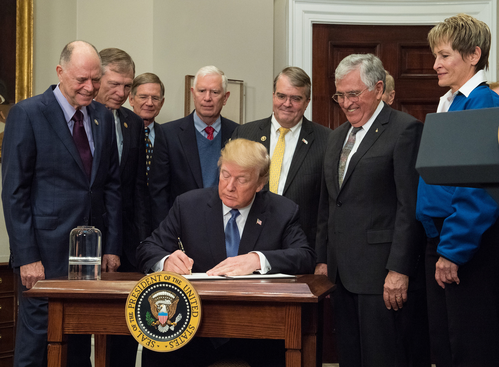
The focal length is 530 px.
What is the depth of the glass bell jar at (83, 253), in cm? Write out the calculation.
Endpoints: (85, 226), (84, 279)
Actual span ≈ 22.3 cm
Span in the image = √((85 - 84)² + (279 - 226)²) = 53 px
Distance from the camera = focal length × actual span / span in the image = 530 × 22.3 / 53 = 223.0 cm
